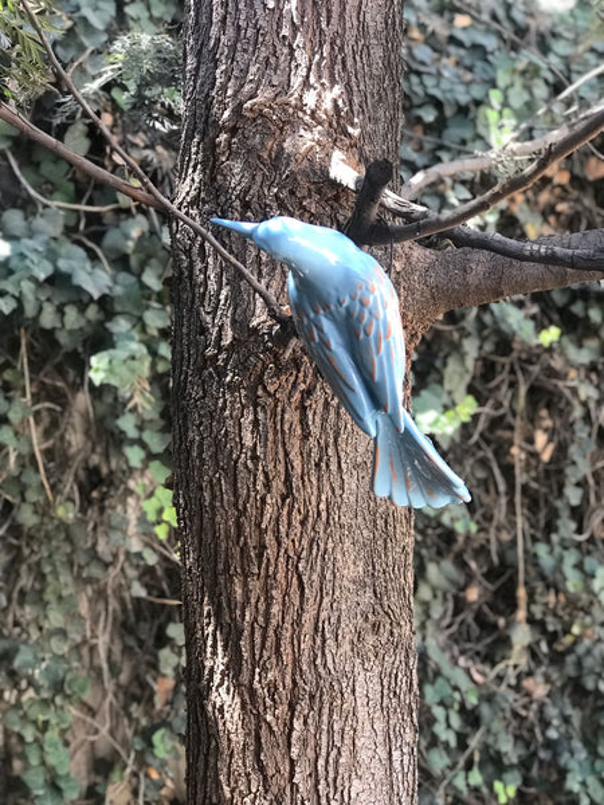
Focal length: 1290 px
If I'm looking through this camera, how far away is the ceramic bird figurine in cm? Approx. 80.4 centimeters
